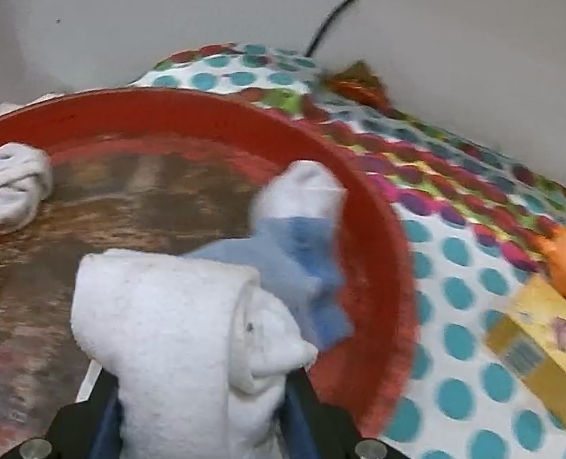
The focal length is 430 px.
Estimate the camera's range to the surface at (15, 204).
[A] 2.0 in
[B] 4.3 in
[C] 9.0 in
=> C
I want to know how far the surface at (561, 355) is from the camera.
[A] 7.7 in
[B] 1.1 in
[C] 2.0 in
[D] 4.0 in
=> A
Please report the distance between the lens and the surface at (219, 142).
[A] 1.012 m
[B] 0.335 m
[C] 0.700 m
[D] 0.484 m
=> B
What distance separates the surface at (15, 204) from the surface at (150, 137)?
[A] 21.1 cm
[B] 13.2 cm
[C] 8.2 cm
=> B
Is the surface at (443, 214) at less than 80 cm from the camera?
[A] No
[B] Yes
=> B
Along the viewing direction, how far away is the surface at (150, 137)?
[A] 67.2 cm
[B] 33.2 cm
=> B
